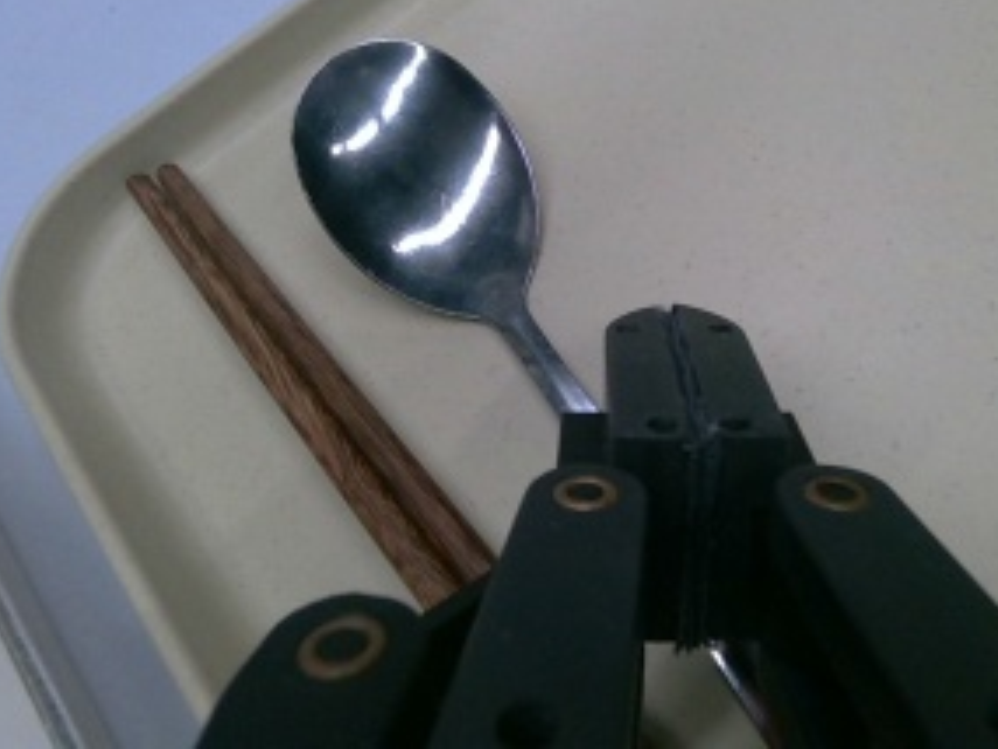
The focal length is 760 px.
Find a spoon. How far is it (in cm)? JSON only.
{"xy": [418, 180], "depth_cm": 11.0}
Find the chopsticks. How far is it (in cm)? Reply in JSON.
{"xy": [306, 386], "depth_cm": 12.0}
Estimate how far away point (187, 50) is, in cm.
17.4
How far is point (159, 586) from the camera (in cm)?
10.5
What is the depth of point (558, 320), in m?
0.124
